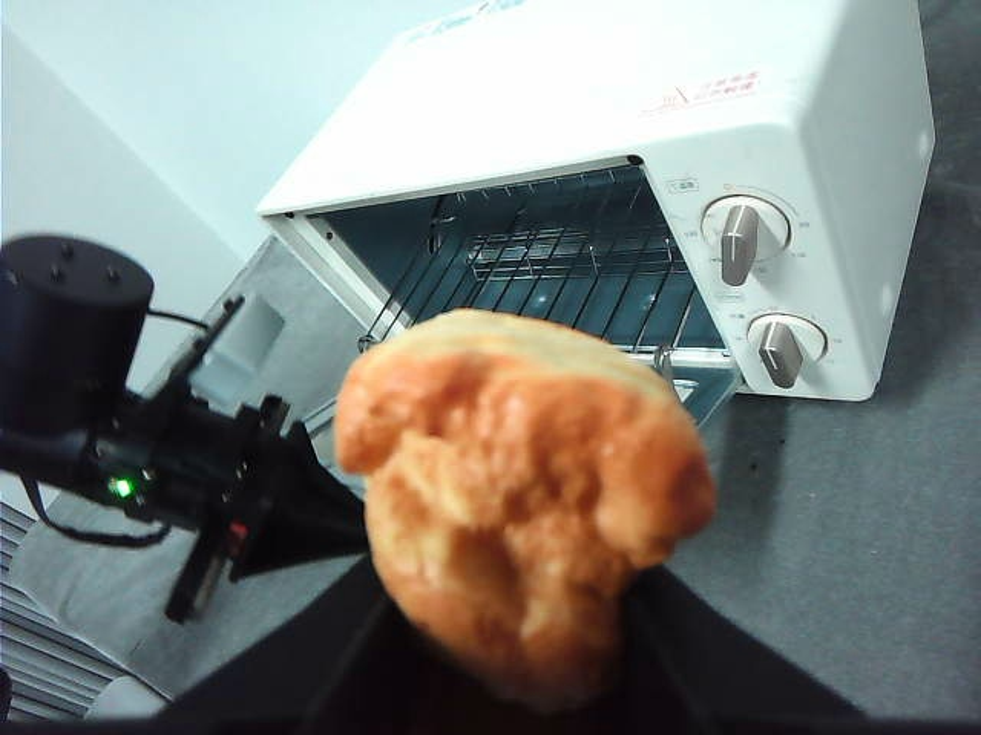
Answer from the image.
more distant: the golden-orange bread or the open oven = The open oven
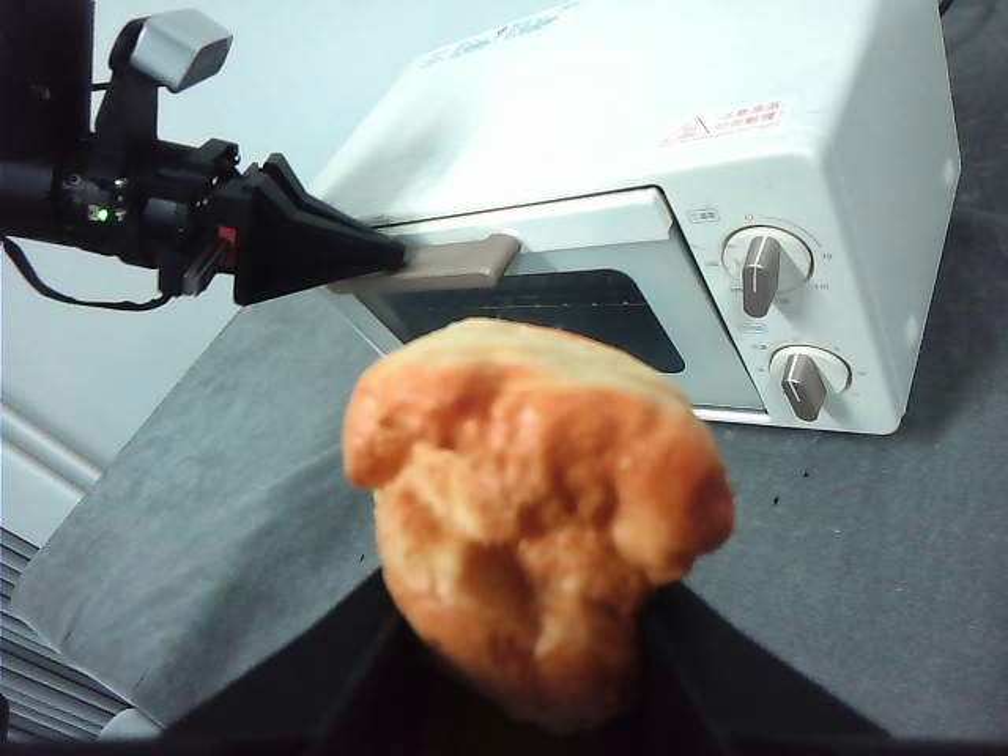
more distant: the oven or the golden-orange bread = The oven
